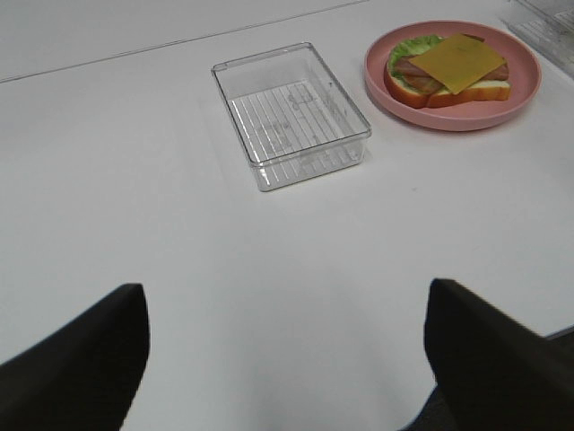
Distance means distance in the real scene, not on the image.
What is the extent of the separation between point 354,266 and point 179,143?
0.26 metres

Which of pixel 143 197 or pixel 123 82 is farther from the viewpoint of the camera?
pixel 123 82

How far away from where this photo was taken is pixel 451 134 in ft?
1.70

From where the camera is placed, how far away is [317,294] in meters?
0.39

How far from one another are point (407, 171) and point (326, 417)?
26.7cm

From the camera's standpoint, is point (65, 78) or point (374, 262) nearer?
point (374, 262)

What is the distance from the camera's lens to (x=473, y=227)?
1.409 feet

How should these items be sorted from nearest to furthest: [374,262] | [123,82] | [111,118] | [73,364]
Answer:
[73,364]
[374,262]
[111,118]
[123,82]

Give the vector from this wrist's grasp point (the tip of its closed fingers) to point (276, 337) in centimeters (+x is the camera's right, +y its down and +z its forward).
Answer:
(-0.7, 8.5, 24.8)

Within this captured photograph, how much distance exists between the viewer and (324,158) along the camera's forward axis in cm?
46.9

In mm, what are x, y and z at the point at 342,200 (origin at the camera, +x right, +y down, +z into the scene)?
(59, 5, 461)

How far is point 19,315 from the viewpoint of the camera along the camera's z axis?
39.6cm

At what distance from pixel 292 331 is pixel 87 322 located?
11.60 inches

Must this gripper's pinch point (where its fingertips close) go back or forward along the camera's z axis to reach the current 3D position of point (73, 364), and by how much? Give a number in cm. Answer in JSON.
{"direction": "back", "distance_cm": 4.0}

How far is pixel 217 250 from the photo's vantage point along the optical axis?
1.405ft

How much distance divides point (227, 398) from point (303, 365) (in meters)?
0.06

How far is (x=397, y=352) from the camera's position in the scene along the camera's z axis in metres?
0.35

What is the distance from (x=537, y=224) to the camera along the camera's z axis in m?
0.43

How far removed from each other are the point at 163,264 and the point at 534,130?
1.425 ft

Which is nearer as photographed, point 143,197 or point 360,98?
point 143,197

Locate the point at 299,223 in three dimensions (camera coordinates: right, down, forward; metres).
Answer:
(0.014, 0.027, 0.445)

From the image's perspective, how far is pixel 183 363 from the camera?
0.36m

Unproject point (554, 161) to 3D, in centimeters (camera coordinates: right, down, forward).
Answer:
(28.9, -3.7, 47.9)

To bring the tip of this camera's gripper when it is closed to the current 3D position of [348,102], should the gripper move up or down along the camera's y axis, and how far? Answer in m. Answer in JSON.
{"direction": "up", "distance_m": 0.135}

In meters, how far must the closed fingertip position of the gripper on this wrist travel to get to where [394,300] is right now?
0.28

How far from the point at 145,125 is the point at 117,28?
10.24 inches

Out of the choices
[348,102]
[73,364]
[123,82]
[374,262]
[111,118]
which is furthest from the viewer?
[123,82]
